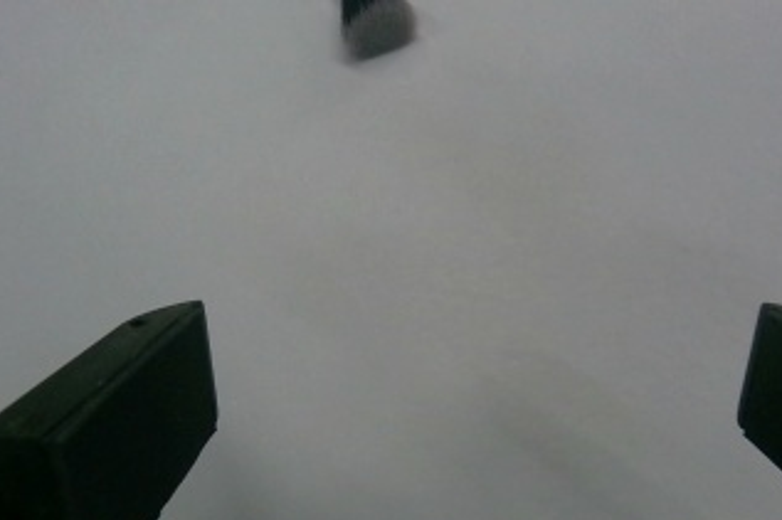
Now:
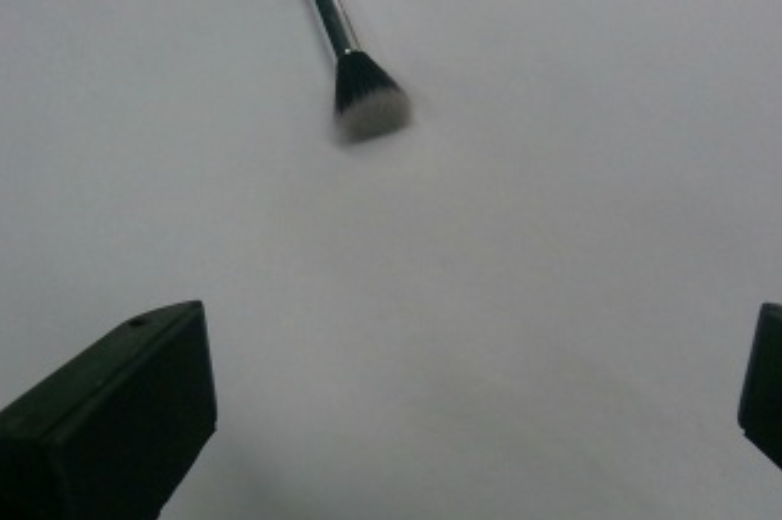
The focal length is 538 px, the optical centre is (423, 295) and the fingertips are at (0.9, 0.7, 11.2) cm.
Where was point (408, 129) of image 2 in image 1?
[414, 45]
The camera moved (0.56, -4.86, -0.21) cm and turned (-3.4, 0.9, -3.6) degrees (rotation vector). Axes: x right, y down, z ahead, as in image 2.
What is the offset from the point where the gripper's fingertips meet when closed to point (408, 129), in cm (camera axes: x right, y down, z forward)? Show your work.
Match in image 1: (414, 45)
Lens distortion: small
With the camera's turn undone = (414, 45) rotated by (3.4, -0.9, 3.6) degrees = (422, 5)
Parallax in y = 5 - 129 = -124 px
Pixels from centre = 5 - 295 = -290 px
Depth = (focal length · move down - pixels from centre · move ahead) / parallax = (538 · (-4.86) - (-290) · (-0.21)) / (-124) = (-2614.68 - 60.9) / (-124) = -2675.58 / (-124) = 21.6 cm
Right of the camera = (x - centre x) · depth / focal length = (408 - 423) · 21.6 / 538 = -0.6 cm
Down from the camera = (y - centre y) · depth / focal length = (129 - 295) · 21.6 / 538 = -6.7 cm
Offset = (right, down, depth) - fingertips = (-0.6, -6.7, 21.6) - (0.9, 0.7, 11.2) = (-1.5, -7.4, 10.4) cm
Between the fingers? no
